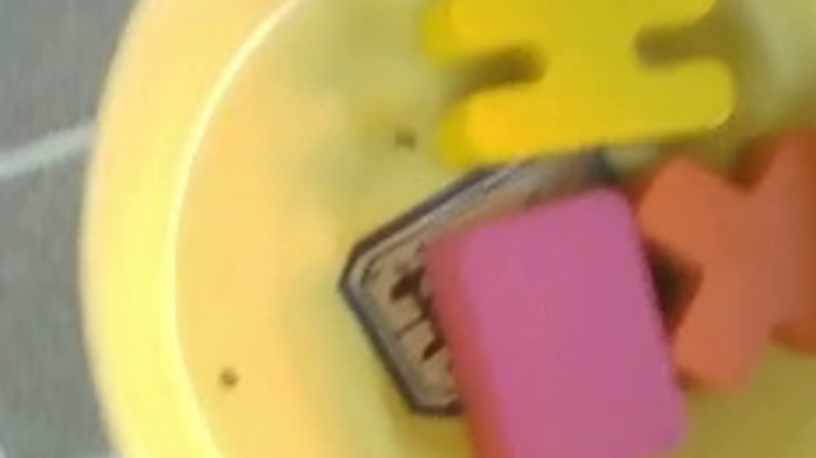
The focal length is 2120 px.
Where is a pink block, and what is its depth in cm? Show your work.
Pixel: (544, 291)
Edges: (458, 370), (660, 313)
Span in the image = sqrt((660 - 458)**2 + (370 - 313)**2) = 210 px
True span ~ 2.5 cm
Depth = focal length * true span / span in the image = 2120 * 2.5 / 210 = 25.2 cm
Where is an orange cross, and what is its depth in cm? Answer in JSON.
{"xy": [761, 263], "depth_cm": 25.6}
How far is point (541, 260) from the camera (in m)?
0.252
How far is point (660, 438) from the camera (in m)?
0.253
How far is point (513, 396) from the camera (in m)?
0.252
